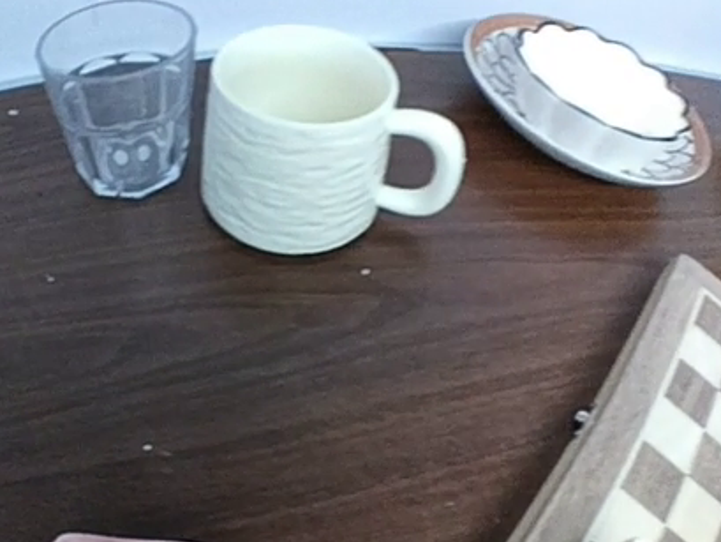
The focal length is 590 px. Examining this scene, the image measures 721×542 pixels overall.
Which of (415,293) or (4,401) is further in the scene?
(415,293)

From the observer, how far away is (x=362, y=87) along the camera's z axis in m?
0.302

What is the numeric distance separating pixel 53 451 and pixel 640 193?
0.413 metres

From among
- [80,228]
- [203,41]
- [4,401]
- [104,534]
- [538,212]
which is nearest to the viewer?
[104,534]

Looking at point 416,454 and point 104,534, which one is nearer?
point 104,534

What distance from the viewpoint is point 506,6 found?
1.596 ft

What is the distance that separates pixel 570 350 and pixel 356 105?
0.174 m

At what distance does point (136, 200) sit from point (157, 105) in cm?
6.4

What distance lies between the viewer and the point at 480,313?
0.313 metres

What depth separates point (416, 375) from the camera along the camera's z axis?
0.283m

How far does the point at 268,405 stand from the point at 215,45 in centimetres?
30.3

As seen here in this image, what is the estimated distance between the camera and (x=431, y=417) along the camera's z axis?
0.887ft

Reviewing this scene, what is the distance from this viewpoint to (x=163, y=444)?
24.0 cm

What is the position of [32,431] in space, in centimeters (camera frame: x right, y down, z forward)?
(-14.7, 6.9, 23.0)

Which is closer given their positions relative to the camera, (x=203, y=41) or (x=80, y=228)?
(x=80, y=228)

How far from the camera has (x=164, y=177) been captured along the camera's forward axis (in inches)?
12.85

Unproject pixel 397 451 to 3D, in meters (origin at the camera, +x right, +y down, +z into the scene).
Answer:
(0.017, 0.080, 0.258)

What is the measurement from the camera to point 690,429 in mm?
263

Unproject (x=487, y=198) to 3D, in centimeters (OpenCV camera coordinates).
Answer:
(8.0, -4.6, 37.0)

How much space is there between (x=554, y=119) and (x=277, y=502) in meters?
0.291

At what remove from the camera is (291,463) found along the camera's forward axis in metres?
0.245

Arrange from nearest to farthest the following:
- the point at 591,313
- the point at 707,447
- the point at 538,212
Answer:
the point at 707,447, the point at 591,313, the point at 538,212

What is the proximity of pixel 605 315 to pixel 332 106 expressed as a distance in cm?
19.5
